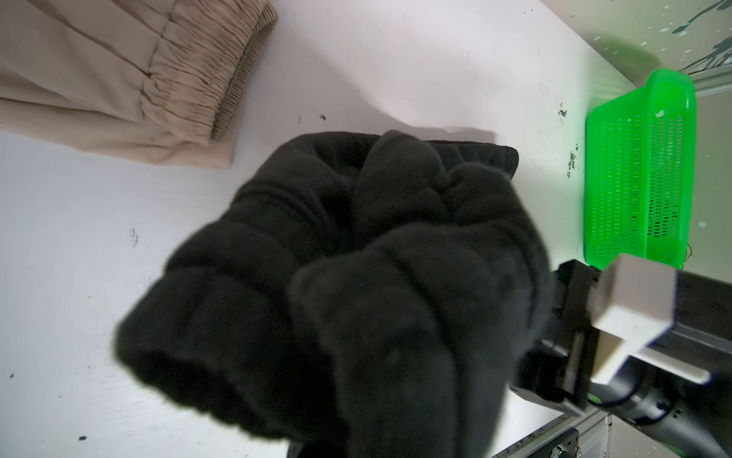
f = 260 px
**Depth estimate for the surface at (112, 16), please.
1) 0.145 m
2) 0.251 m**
1

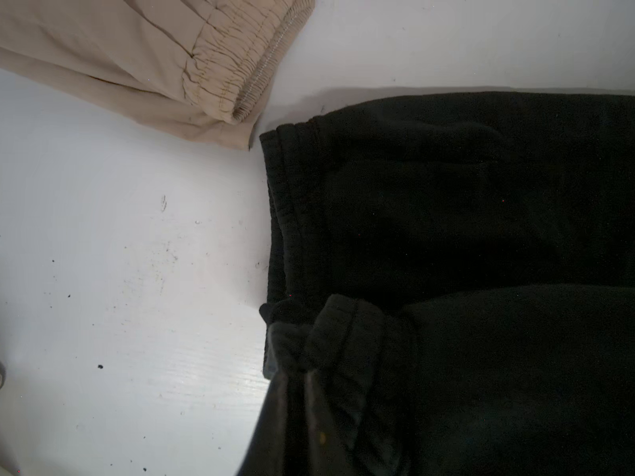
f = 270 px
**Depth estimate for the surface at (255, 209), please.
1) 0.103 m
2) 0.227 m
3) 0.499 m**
2

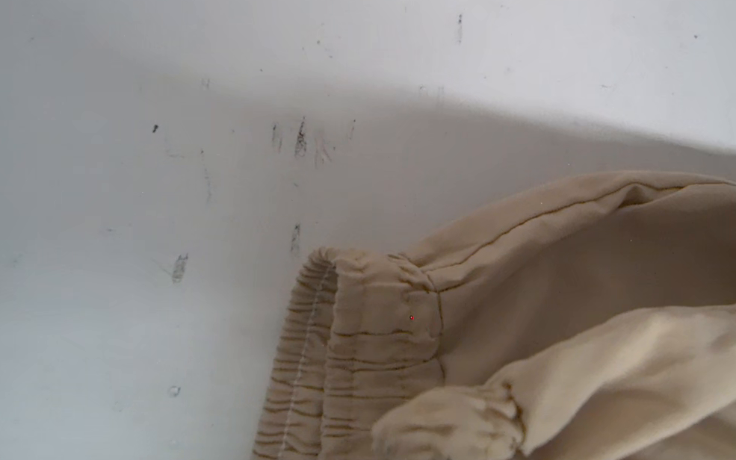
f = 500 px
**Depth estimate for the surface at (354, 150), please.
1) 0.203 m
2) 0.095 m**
1

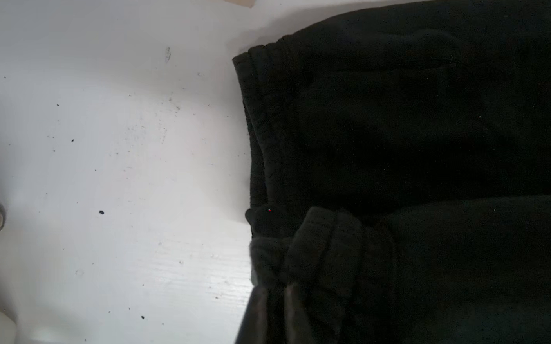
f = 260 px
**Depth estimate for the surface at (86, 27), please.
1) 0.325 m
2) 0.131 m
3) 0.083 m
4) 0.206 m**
4

